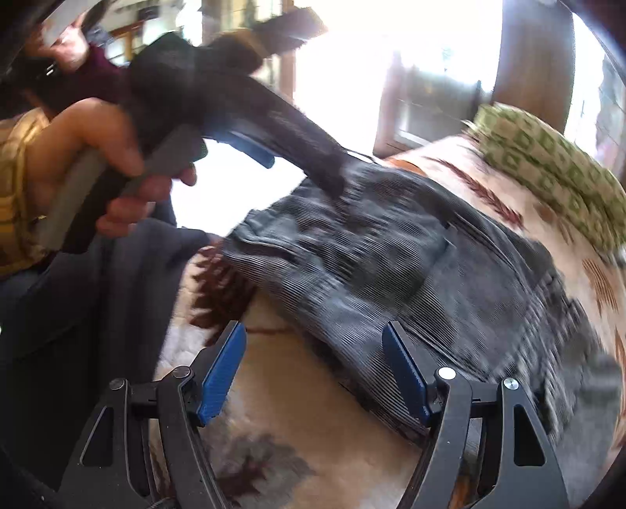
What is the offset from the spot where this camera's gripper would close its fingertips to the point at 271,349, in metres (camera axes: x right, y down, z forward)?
(-0.025, 0.018, 0.011)

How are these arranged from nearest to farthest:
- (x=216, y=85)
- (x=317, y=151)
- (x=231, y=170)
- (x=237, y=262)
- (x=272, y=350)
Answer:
(x=216, y=85) < (x=317, y=151) < (x=272, y=350) < (x=237, y=262) < (x=231, y=170)

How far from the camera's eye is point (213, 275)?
7.27 inches

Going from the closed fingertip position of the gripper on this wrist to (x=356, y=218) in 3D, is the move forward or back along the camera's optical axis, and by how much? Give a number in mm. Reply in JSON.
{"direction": "forward", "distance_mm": 52}

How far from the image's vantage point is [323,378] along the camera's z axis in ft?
0.422

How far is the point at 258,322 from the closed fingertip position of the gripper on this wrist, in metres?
0.043

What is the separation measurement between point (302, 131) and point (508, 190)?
40.2 cm

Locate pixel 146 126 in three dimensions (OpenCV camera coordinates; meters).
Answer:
(-0.081, -0.067, 0.085)

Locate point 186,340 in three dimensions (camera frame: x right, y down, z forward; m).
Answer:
(-0.083, 0.053, 0.139)

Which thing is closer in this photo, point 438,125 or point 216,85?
point 216,85

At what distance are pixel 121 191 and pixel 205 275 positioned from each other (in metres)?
0.103

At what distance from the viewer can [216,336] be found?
0.473 feet

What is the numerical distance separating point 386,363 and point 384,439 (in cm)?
4.7

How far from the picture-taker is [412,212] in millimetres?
179

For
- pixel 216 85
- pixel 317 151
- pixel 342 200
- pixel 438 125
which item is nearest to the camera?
pixel 216 85

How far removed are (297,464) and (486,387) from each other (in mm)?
99

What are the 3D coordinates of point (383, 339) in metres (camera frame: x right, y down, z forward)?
(0.035, 0.038, 0.109)

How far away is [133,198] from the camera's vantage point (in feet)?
0.341

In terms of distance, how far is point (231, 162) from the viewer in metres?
1.334

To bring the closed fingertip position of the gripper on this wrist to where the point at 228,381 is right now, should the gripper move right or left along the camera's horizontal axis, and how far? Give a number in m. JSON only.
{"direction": "left", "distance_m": 0.035}

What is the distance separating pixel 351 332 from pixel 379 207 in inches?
4.29

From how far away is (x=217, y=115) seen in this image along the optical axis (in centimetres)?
8.8

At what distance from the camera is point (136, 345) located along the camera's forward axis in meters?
0.125

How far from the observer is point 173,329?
0.471 ft

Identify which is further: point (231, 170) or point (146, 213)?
point (231, 170)

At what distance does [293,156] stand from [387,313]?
99 mm
